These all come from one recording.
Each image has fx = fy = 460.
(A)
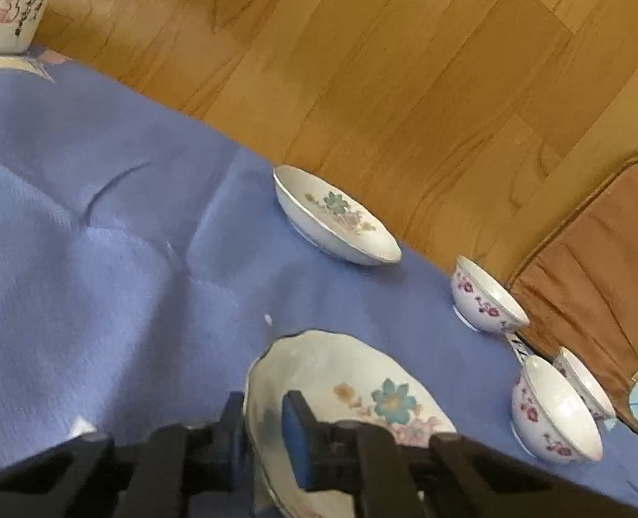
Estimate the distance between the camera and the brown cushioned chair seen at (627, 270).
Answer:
51.6 cm
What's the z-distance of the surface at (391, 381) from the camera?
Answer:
18.1 cm
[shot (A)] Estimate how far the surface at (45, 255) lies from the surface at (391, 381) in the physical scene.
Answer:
14.8 cm
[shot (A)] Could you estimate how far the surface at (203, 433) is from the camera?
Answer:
9.5 cm
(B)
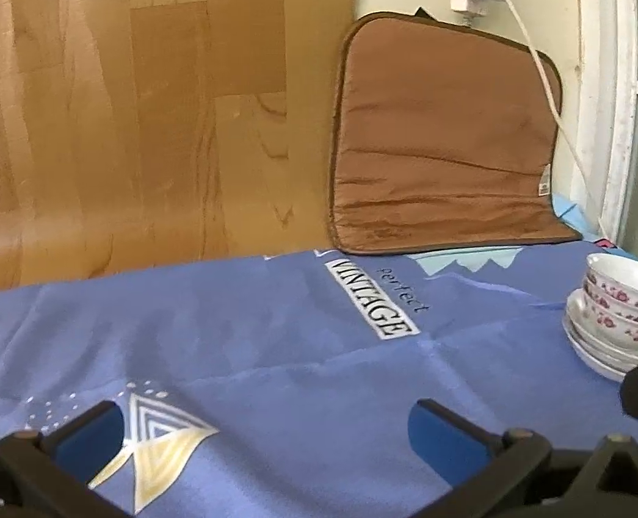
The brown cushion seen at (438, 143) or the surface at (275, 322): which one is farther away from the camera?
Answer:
the brown cushion seen at (438, 143)
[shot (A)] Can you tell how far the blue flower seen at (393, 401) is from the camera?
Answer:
17.5 cm
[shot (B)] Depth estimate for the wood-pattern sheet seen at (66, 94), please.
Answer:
44.7 cm
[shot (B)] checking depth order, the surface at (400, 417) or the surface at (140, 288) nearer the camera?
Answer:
the surface at (400, 417)
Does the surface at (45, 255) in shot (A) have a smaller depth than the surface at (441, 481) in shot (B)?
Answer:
yes
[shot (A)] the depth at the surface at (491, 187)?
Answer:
48.9 cm
